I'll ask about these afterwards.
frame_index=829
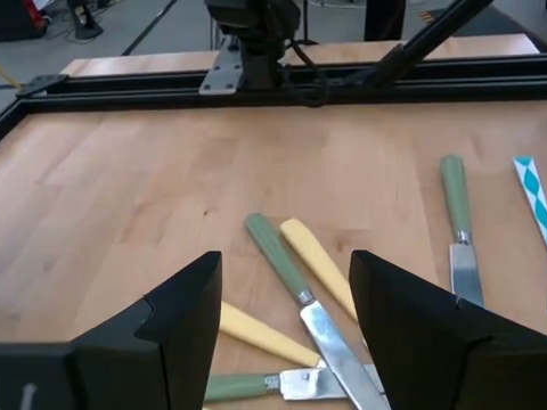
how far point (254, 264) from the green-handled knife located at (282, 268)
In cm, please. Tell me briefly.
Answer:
2.6 centimetres
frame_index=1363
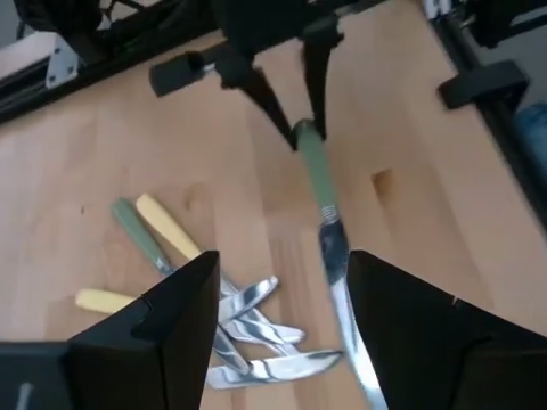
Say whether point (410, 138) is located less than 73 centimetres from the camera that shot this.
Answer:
Yep.
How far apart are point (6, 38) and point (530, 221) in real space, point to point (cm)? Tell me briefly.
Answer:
Just about 319.4 centimetres.
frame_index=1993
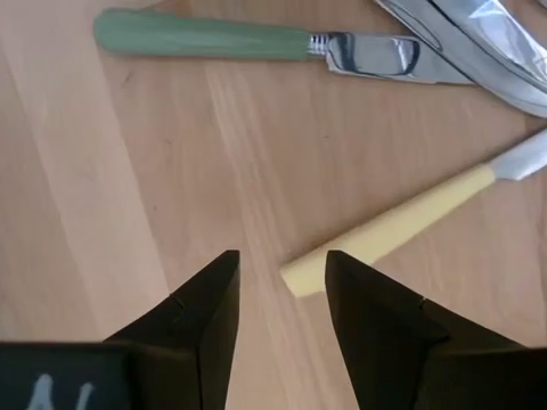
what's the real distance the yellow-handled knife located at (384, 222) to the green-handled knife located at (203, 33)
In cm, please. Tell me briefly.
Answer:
Somewhere around 12.2 centimetres.
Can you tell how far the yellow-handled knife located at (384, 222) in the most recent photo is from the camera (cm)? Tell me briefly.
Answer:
I'd say 18.0 centimetres.
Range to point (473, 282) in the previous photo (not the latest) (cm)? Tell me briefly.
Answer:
I'd estimate 24.6 centimetres.
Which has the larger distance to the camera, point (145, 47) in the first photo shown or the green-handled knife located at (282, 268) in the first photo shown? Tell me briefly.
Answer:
Farther: point (145, 47) in the first photo shown
